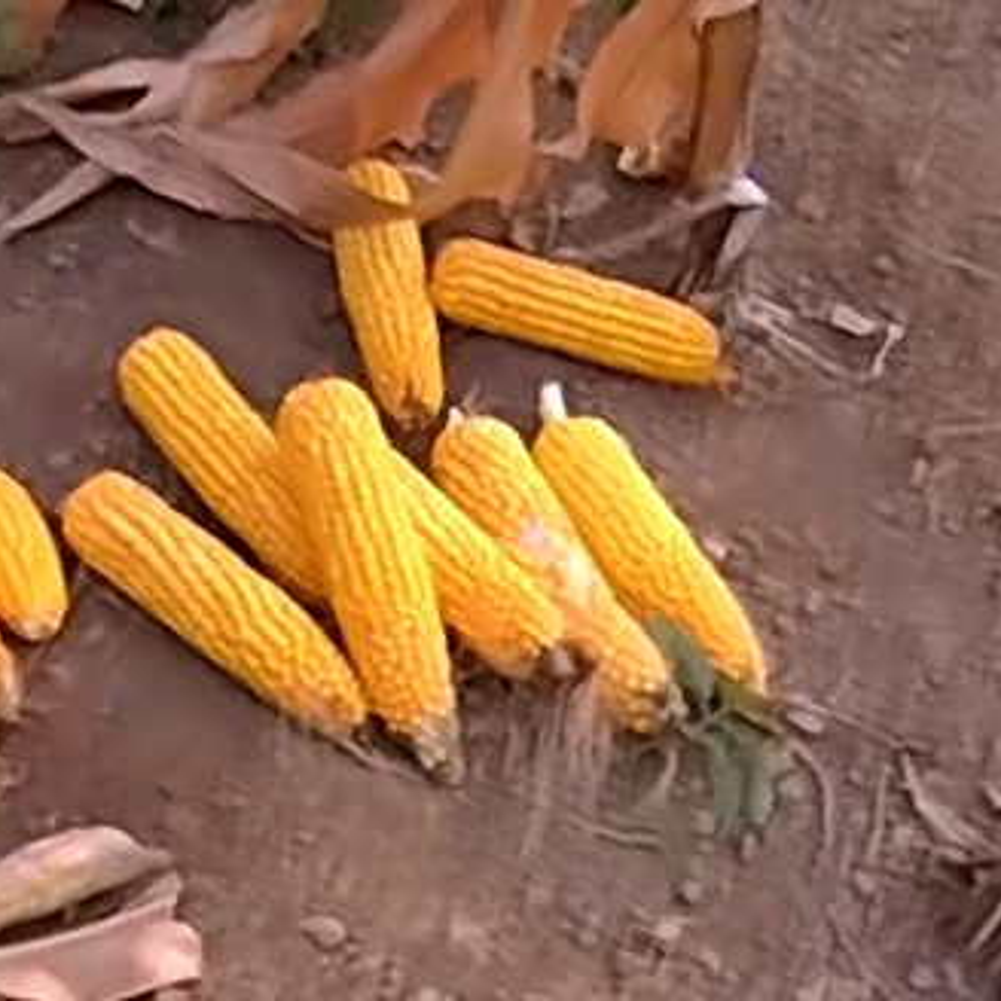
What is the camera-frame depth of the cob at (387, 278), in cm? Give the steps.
Edge pixels: (361, 159), (414, 431)
Real size parallel to the image plane ≈ 18.4 cm
Size in pixels = √((414 - 361)² + (431 - 159)²) = 277 px
Focal length ≈ 1770 px
Distance from the camera = focal length · real size / size in pixels = 1770 · 18.4 / 277 = 117.6 cm
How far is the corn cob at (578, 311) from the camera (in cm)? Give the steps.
Edge pixels: (429, 270), (723, 354)
Real size parallel to the image plane ≈ 20.2 cm
Size in pixels = √((723 - 429)² + (354 - 270)²) = 306 px
Distance from the camera = focal length · real size / size in pixels = 1770 · 20.2 / 306 = 116.8 cm
